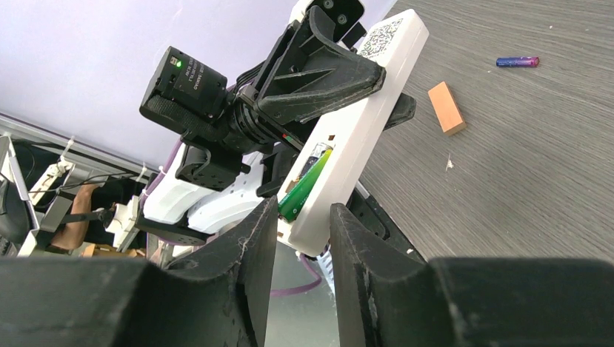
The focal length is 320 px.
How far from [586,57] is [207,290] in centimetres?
42.7

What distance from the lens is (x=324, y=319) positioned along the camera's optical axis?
43.3 cm

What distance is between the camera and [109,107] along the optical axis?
0.58 meters

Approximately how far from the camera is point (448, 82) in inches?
17.00

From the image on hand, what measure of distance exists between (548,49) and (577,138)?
4.65 inches

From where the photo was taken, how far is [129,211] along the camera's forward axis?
118.3cm

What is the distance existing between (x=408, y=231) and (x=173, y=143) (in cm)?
50.0

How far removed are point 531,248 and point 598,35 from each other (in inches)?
9.00

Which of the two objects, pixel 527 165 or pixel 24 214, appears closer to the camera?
pixel 527 165

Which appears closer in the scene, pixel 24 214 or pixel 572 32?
pixel 572 32

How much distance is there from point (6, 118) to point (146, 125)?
20.6cm

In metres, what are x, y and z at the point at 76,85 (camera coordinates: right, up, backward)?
(-0.395, 0.151, -0.546)

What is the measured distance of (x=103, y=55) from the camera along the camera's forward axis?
53.5 cm

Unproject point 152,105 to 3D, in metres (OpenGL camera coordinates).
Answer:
(-0.128, 0.057, -0.266)

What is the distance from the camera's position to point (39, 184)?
58.9cm

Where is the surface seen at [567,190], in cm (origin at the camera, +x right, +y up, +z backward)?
(24.1, -1.6, -29.1)

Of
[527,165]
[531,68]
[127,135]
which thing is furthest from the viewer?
[127,135]

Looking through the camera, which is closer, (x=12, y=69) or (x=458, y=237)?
(x=458, y=237)

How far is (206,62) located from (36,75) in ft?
0.88

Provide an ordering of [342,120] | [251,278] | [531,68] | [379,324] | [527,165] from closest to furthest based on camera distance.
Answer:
[379,324]
[251,278]
[342,120]
[527,165]
[531,68]

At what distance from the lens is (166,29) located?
1.786 feet

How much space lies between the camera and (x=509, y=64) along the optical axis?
1.216 ft

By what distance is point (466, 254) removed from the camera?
0.33 metres
